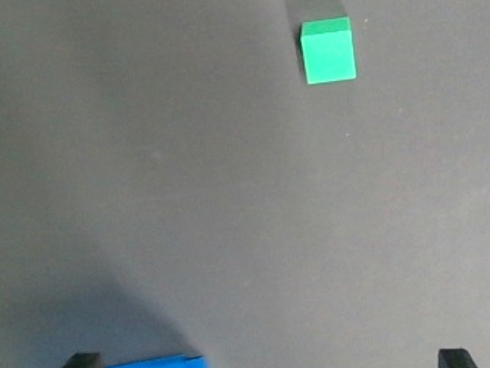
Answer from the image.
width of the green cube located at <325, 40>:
3.5 cm
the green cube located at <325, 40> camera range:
39.7 cm
